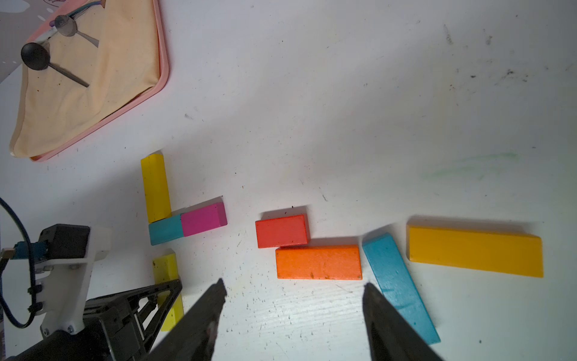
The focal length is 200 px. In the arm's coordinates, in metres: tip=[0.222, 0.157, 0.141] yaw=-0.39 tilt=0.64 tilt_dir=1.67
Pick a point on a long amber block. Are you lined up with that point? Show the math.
Long amber block: at (474, 251)
Spot straight below the gripper: (329, 240)
Offset right in the image ≈ 0.123 m
Offset up in the image ≈ 0.002 m
Image right, in the arm's axes = (cos(yaw), sin(yaw)) = (cos(-0.39), sin(-0.39)) = (0.925, -0.380)
Image up, in the arm's axes = (-sin(yaw), cos(yaw)) = (0.380, 0.925)
Move = offset right × image right + offset up × image up = 0.123 × (0.925, -0.380) + 0.002 × (0.380, 0.925) = (0.115, -0.045) m
Goal = tip + move = (0.222, 0.157) + (0.115, -0.045) = (0.337, 0.112) m
Distance to move = √(0.115² + (-0.045)²) = 0.123 m
Lined up (within 0.02 m)? 0.123 ≥ 0.02, so no
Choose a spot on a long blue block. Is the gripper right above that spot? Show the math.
Long blue block: at (400, 284)
Spot straight below the gripper: (329, 240)
Offset right in the image ≈ 0.066 m
Offset up in the image ≈ -0.031 m
Image right, in the arm's axes = (cos(yaw), sin(yaw)) = (cos(-0.39), sin(-0.39)) = (0.925, -0.380)
Image up, in the arm's axes = (-sin(yaw), cos(yaw)) = (0.380, 0.925)
Move = offset right × image right + offset up × image up = 0.066 × (0.925, -0.380) + (-0.031) × (0.380, 0.925) = (0.049, -0.054) m
Goal = tip + move = (0.222, 0.157) + (0.049, -0.054) = (0.271, 0.103) m
Distance to move = √(0.049² + (-0.054)²) = 0.073 m
Lined up (within 0.02 m)? 0.073 ≥ 0.02, so no
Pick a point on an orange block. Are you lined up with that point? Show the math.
Orange block: at (319, 262)
Spot straight below the gripper: (329, 240)
Offset right in the image ≈ -0.009 m
Offset up in the image ≈ -0.019 m
Image right, in the arm's axes = (cos(yaw), sin(yaw)) = (cos(-0.39), sin(-0.39)) = (0.925, -0.380)
Image up, in the arm's axes = (-sin(yaw), cos(yaw)) = (0.380, 0.925)
Move = offset right × image right + offset up × image up = -0.009 × (0.925, -0.380) + (-0.019) × (0.380, 0.925) = (-0.016, -0.014) m
Goal = tip + move = (0.222, 0.157) + (-0.016, -0.014) = (0.206, 0.143) m
Distance to move = √((-0.016)² + (-0.014)²) = 0.021 m
Lined up (within 0.02 m)? 0.021 ≥ 0.02, so no
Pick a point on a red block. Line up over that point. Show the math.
Red block: at (281, 231)
Spot straight below the gripper: (329, 240)
Offset right in the image ≈ -0.050 m
Offset up in the image ≈ 0.009 m
Image right, in the arm's axes = (cos(yaw), sin(yaw)) = (cos(-0.39), sin(-0.39)) = (0.925, -0.380)
Image up, in the arm's axes = (-sin(yaw), cos(yaw)) = (0.380, 0.925)
Move = offset right × image right + offset up × image up = -0.050 × (0.925, -0.380) + 0.009 × (0.380, 0.925) = (-0.043, 0.027) m
Goal = tip + move = (0.222, 0.157) + (-0.043, 0.027) = (0.179, 0.184) m
Distance to move = √((-0.043)² + 0.027²) = 0.051 m
Lined up before moving (within 0.02 m)? 0.051 ≥ 0.02, so no
